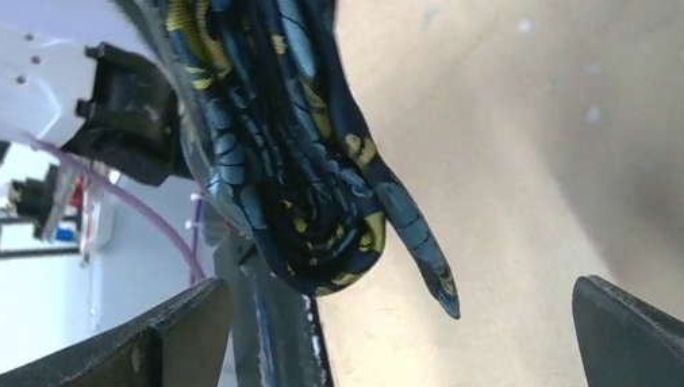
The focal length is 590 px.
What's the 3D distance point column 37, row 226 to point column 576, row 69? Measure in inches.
about 66.6 in
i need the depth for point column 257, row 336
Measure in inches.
about 18.0 in
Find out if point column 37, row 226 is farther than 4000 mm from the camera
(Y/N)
N
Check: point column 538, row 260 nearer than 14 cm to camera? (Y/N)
N
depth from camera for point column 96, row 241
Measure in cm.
about 96.0 cm
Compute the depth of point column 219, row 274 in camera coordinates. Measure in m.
about 0.546 m
